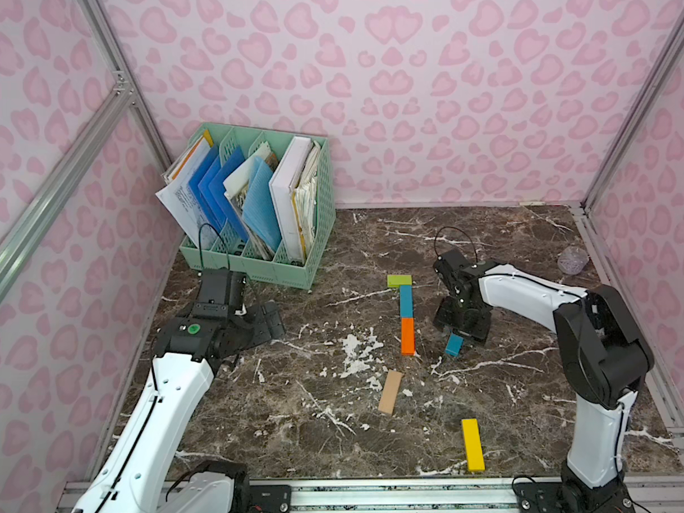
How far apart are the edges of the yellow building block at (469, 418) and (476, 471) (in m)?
0.09
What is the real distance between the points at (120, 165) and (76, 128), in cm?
14.7
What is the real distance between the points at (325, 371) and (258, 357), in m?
0.16
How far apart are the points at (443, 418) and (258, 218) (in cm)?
58.3
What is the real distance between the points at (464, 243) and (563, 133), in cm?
38.3
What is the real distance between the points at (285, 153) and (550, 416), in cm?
80.2
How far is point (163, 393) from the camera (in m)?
0.48
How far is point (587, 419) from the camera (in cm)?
58.7
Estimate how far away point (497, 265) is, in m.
0.72
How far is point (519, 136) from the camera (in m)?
1.10
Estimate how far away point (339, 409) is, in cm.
86.6
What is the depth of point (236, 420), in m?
0.85
